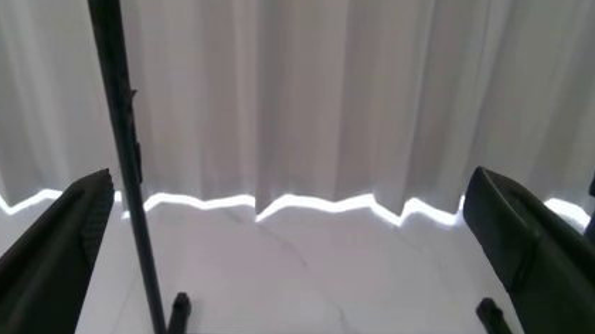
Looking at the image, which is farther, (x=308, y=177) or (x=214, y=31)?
(x=308, y=177)

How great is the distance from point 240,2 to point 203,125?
1.175 feet

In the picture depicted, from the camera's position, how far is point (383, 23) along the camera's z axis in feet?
4.004

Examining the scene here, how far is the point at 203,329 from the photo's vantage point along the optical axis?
102.0 cm

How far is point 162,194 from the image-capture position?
1.453 m

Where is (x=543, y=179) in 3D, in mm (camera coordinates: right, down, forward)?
(738, 39, 1457)

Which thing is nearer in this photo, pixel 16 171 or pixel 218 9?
pixel 218 9

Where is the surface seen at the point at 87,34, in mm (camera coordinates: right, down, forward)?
(-544, -344, 1165)

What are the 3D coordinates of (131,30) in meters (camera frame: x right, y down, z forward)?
(-0.435, -0.359, 1.191)

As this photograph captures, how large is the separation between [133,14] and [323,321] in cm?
90.5

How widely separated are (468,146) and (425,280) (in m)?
0.408

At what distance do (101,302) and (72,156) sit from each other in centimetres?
52.7

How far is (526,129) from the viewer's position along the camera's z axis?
136.8 centimetres

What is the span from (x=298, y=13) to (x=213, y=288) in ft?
2.403

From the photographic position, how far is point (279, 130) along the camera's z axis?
135.6 centimetres

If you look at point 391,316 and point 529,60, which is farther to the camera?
point 529,60

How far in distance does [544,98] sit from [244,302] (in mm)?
975

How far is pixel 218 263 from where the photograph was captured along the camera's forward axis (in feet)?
3.989

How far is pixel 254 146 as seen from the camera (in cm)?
133.7

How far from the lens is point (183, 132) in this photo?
1355mm

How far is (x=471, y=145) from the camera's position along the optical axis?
1347 mm
